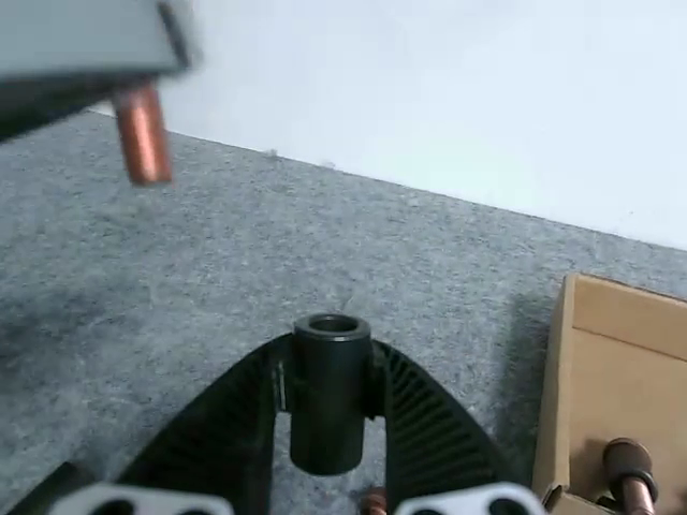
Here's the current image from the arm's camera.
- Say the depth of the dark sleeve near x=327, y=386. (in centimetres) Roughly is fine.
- The dark sleeve near x=327, y=386 sits about 12 cm away.
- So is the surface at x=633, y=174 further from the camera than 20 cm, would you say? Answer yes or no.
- yes
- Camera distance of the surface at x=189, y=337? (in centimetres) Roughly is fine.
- Around 28 cm.
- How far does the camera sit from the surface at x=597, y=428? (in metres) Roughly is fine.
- 0.25 m, roughly.
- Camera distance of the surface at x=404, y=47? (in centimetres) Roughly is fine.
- Looks like 40 cm.
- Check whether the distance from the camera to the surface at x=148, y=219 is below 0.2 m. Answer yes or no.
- no
